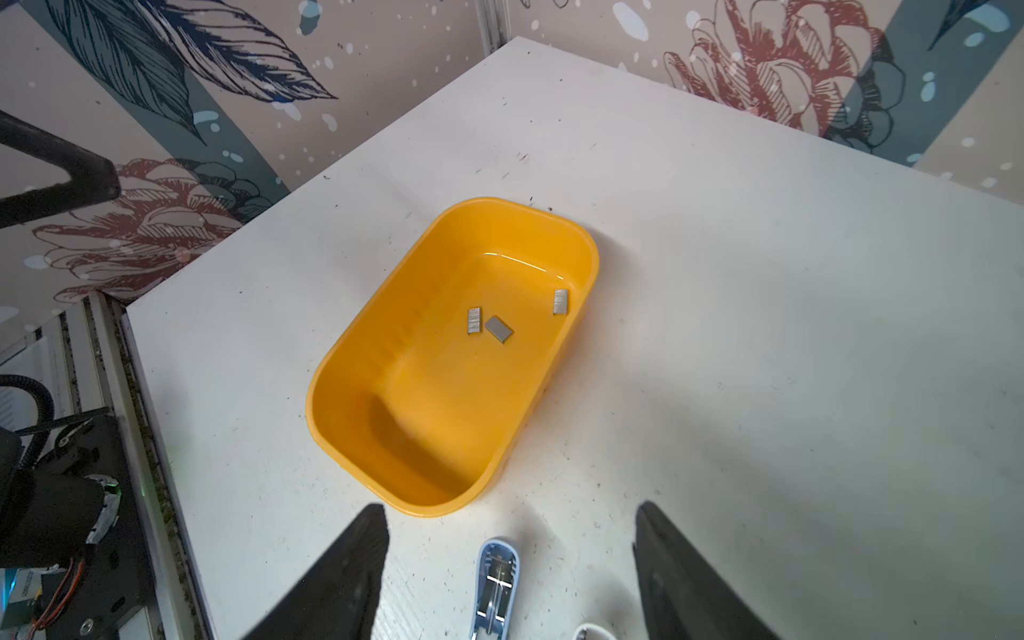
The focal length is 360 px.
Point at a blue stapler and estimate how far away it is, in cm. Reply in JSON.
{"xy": [496, 592], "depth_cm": 23.0}
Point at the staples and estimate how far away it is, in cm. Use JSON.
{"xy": [499, 329], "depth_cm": 34.5}
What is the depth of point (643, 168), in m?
0.423
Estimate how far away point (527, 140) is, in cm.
48.6
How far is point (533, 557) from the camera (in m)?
0.254
